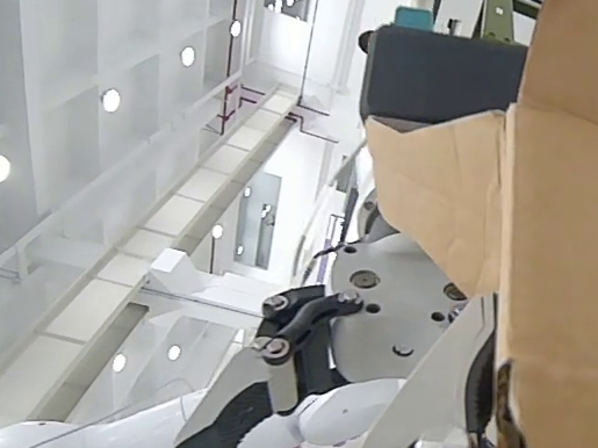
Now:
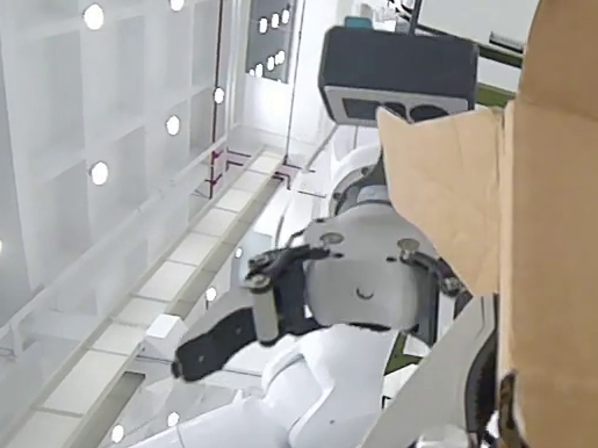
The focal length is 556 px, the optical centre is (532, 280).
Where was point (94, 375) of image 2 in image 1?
[98, 304]
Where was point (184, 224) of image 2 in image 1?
[194, 159]
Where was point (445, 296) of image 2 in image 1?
hidden
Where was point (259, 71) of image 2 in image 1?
[278, 6]
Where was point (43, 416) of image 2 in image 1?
[46, 340]
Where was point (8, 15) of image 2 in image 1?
out of view
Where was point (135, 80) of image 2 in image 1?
[151, 7]
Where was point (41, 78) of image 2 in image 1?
out of view
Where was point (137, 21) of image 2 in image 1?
out of view
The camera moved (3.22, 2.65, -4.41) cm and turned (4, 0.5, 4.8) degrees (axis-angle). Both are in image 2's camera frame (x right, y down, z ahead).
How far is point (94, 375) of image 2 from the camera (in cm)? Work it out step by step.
In image 1: (98, 304)
Lens distortion: too large to triangulate
Estimated depth ≈ 486.4 cm
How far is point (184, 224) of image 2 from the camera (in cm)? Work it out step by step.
In image 1: (194, 159)
Lens distortion: too large to triangulate
Estimated depth ≈ 617.3 cm
